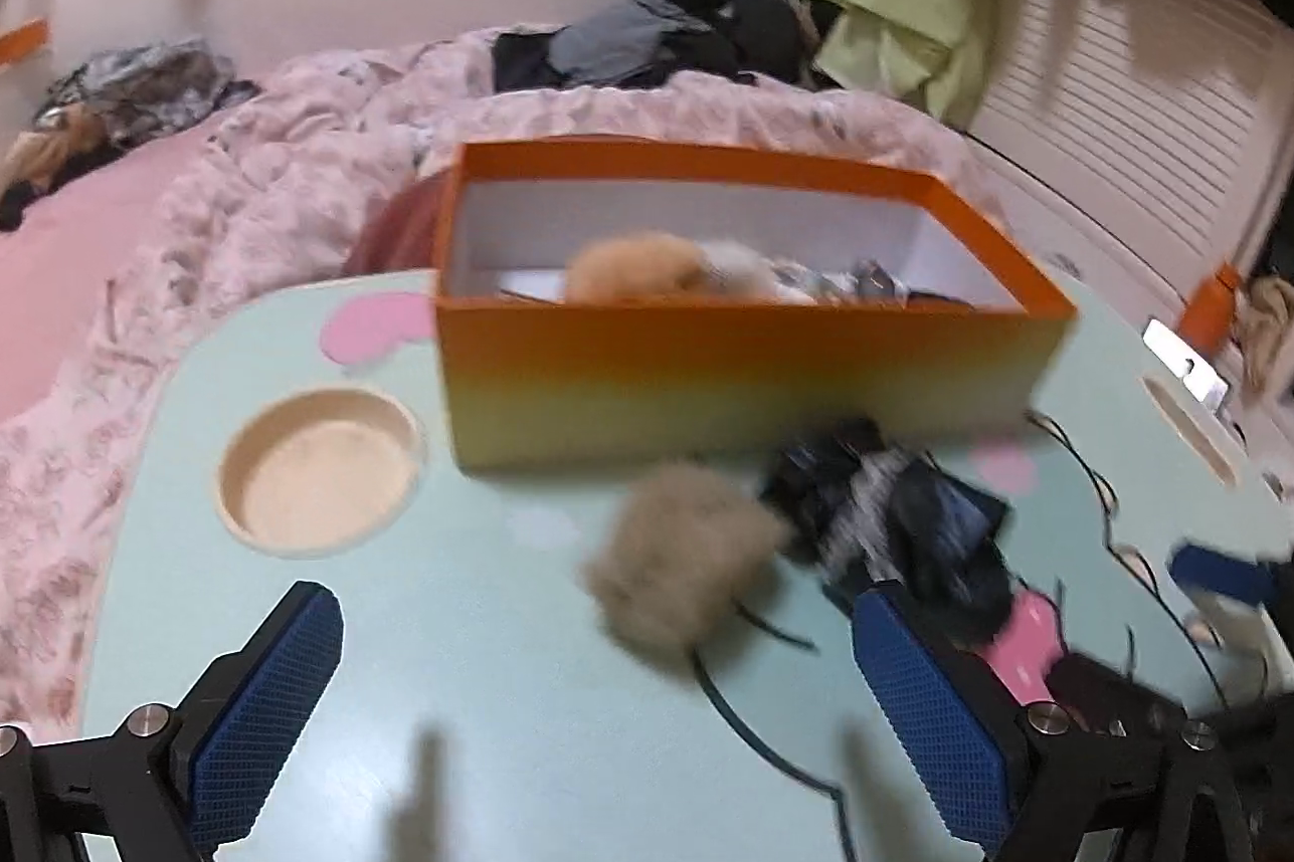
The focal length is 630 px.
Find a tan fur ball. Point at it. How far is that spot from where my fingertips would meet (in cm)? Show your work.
Where the fingertips would meet: pixel (596, 585), depth ~ 13.1 cm
Tan fur ball: pixel (689, 544), depth ~ 13.4 cm
Forward = object depth - fingertip depth = 13.4 - 13.1 = 0.3 cm
Right of the fingertips ~ 2.0 cm
Down from the fingertips ~ -0.8 cm
Total distance = sqrt(forward**2 + right**2 + down**2) = sqrt(0.3**2 + 2.0**2 + (-0.8)**2) = 2.2 cm
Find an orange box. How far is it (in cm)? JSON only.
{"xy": [555, 381], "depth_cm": 17.3}
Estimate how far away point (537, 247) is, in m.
0.27
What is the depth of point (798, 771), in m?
0.14
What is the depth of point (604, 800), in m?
0.13
